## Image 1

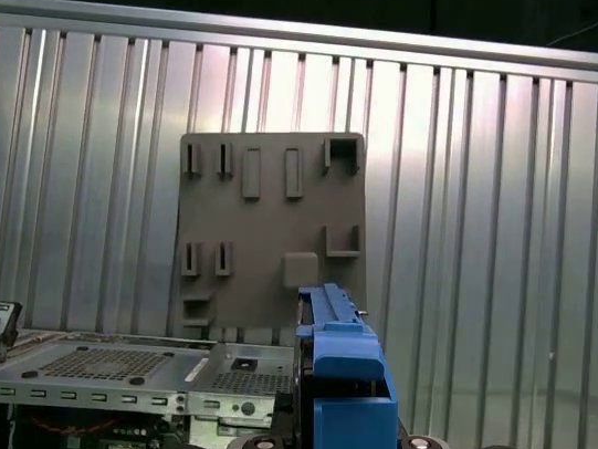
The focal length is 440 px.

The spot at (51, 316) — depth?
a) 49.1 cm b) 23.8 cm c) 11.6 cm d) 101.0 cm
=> a)
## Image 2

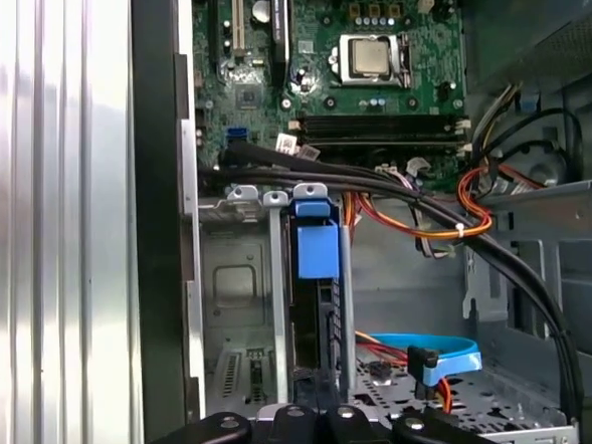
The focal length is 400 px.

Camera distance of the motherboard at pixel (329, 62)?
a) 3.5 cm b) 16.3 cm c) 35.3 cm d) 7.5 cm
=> c)
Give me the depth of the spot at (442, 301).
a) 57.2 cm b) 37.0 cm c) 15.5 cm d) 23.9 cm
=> b)
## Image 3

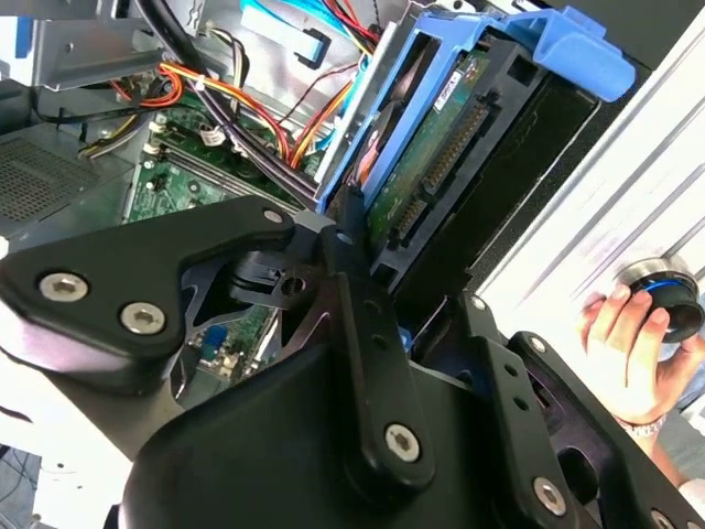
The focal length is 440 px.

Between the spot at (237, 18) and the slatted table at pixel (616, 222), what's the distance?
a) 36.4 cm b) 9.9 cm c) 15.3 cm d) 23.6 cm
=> a)
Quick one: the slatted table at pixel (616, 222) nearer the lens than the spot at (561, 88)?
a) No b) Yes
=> a)
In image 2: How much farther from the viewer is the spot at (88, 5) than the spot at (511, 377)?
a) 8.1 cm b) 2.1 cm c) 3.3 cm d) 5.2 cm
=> d)
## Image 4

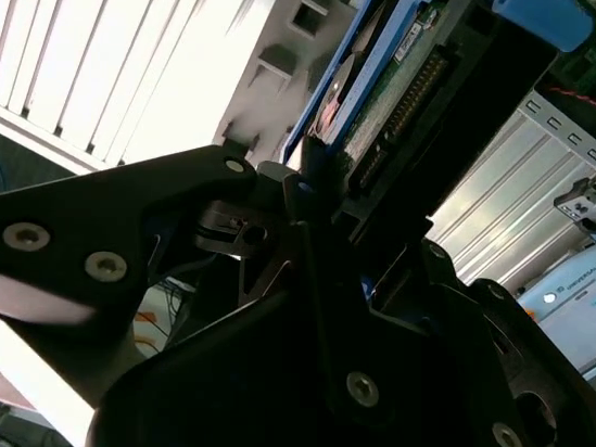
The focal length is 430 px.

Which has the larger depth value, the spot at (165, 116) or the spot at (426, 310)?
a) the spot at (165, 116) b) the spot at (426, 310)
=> a)
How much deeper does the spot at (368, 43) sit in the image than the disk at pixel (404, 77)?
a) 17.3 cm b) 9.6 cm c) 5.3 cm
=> c)
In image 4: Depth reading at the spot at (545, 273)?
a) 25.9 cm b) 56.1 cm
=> b)
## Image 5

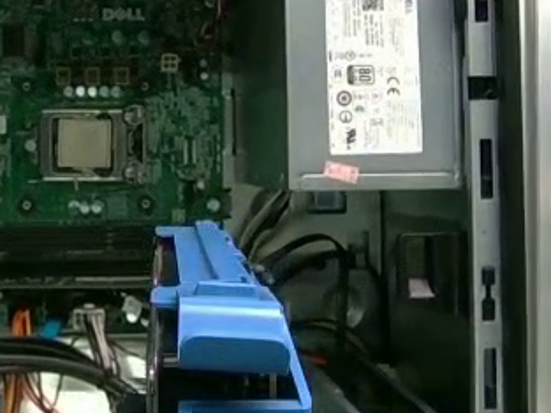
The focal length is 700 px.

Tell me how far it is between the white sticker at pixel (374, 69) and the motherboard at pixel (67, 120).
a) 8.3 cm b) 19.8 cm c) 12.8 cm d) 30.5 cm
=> b)
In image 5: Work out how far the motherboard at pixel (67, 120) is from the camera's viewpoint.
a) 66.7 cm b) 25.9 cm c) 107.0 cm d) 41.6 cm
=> d)
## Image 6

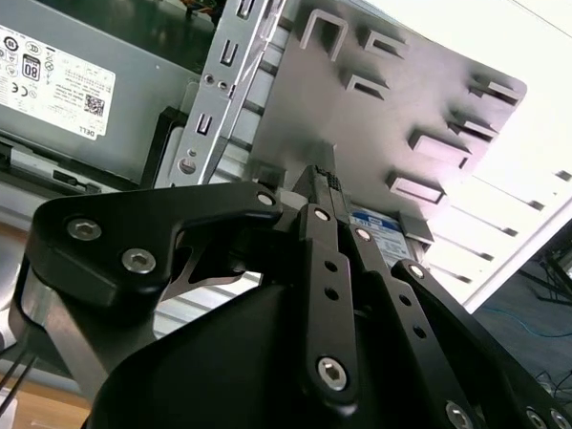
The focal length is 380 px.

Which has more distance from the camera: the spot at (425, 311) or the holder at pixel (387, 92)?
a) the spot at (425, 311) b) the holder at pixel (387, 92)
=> b)
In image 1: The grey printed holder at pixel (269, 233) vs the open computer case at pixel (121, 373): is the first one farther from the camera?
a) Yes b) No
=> a)
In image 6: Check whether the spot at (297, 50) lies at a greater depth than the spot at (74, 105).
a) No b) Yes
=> b)
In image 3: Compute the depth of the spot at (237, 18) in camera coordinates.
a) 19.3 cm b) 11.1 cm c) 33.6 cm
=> c)
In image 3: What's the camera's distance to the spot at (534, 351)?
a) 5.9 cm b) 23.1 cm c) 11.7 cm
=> c)
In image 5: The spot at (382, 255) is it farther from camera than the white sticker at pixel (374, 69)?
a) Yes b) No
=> a)
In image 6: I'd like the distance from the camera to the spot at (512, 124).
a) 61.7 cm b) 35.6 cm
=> b)
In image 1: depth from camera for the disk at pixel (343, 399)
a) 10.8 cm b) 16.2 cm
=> a)
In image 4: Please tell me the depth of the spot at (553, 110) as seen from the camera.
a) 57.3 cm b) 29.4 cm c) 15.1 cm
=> b)
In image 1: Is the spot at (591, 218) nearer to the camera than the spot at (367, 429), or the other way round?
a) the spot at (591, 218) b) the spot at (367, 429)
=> b)
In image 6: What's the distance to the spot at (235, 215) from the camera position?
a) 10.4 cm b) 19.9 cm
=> a)
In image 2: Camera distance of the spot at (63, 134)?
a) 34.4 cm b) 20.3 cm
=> a)
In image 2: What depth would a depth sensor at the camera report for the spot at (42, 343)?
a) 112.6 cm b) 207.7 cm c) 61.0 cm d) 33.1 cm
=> d)
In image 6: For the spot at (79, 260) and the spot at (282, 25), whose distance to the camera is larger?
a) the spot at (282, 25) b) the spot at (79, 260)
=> a)
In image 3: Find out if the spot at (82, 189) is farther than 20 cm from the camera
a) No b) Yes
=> b)
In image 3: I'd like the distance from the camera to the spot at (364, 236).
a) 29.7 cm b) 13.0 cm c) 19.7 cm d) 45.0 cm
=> b)
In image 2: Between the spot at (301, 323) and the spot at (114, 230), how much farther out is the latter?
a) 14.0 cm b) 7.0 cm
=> a)
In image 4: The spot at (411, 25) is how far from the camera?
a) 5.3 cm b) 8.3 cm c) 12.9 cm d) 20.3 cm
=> c)
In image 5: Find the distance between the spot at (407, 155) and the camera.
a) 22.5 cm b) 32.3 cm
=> b)
